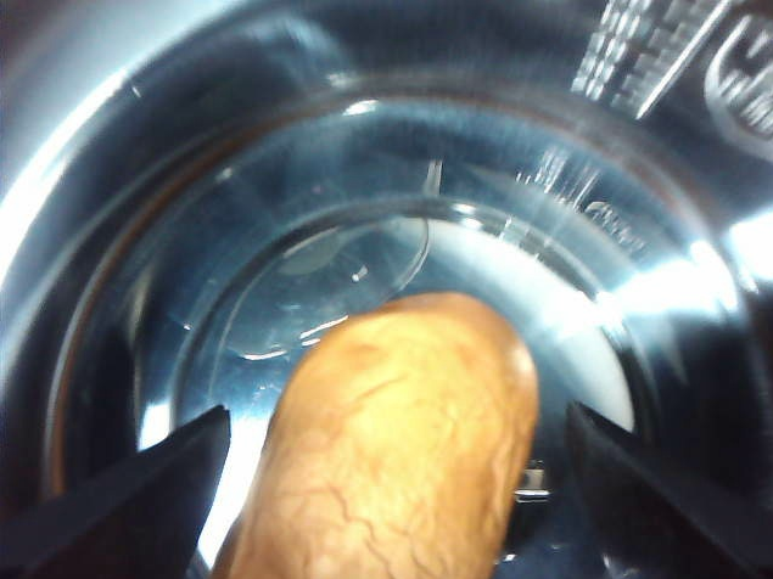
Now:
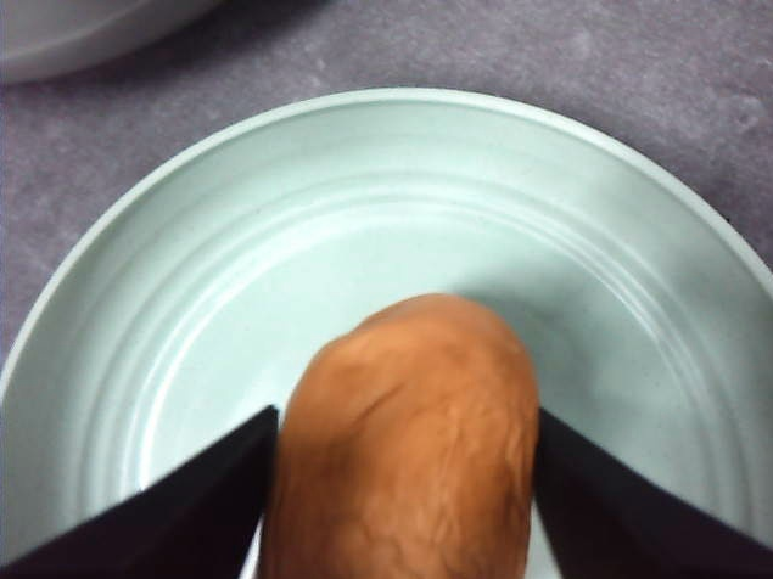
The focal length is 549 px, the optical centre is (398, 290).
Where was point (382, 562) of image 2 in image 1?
moved
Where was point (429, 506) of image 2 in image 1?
moved
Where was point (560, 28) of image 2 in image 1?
out of view
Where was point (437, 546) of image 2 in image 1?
moved
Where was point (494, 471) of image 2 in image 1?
moved
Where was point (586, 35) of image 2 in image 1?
out of view
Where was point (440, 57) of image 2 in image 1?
out of view
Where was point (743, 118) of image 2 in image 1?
out of view
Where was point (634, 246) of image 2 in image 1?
out of view
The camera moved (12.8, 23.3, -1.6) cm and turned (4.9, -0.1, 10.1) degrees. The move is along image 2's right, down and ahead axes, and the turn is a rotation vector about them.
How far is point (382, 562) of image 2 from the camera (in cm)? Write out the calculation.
Same point in image 1: it moved, so can't triangulate
Depth by eye ≈ 8.0 cm
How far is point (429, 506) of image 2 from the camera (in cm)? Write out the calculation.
Same point in image 1: it moved, so can't triangulate
Depth by eye ≈ 8.2 cm
